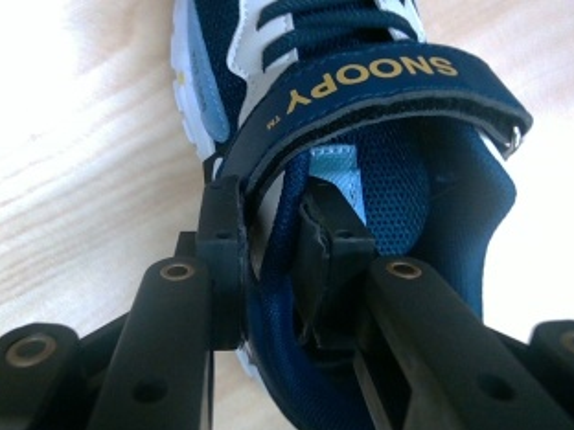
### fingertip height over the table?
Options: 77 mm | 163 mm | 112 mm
77 mm

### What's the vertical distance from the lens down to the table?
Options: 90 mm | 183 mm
183 mm

